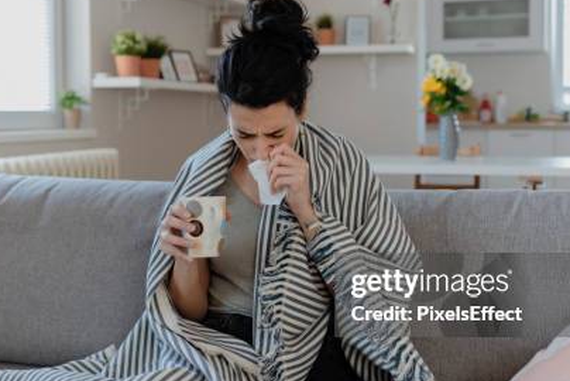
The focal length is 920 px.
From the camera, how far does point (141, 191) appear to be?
205cm

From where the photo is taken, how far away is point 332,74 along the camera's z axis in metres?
5.51

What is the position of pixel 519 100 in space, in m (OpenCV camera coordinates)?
(1.83, -0.70, 7.24)

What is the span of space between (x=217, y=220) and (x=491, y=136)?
557 cm

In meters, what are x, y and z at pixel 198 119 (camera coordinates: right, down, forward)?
(-0.51, -0.42, 5.36)

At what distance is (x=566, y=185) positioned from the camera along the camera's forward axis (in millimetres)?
6292

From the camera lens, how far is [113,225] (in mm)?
2012

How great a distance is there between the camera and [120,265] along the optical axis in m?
1.98

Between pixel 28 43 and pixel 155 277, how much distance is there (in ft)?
8.14

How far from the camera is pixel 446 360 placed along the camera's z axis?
1.80 meters

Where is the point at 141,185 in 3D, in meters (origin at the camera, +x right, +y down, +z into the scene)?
(-0.32, -0.01, 2.08)

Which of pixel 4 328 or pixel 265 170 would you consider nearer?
pixel 265 170

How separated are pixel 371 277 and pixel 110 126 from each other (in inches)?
114

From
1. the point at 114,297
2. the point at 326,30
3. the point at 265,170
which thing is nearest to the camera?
the point at 265,170

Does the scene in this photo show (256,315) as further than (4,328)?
No

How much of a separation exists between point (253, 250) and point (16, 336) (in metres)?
0.66

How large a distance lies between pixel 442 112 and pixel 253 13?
100 inches

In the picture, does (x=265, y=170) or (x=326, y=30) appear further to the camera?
(x=326, y=30)

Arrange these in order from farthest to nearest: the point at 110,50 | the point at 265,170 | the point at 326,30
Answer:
the point at 326,30, the point at 110,50, the point at 265,170

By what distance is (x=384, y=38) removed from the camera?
5333mm

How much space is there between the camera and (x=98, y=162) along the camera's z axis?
3.88 metres

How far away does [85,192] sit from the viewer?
2.09 metres

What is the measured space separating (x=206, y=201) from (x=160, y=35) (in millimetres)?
3440
